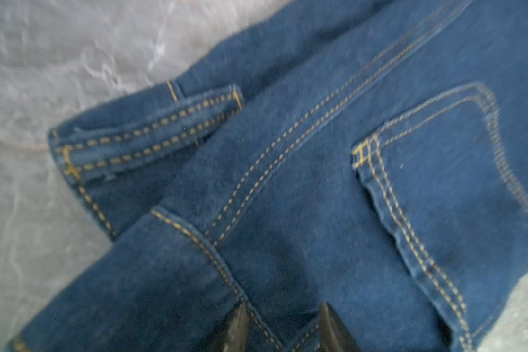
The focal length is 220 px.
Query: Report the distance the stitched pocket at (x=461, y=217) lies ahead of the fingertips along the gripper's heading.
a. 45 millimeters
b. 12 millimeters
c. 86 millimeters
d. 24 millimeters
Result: a
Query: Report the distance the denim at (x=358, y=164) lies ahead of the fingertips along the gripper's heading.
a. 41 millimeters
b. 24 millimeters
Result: a
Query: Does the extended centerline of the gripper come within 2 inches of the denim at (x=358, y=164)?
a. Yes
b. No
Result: b
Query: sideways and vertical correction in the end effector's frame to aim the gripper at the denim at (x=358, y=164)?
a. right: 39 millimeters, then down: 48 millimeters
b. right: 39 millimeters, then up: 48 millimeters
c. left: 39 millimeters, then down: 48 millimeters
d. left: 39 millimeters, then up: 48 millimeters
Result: b
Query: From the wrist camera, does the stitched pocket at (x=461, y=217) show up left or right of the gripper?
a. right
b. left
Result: a
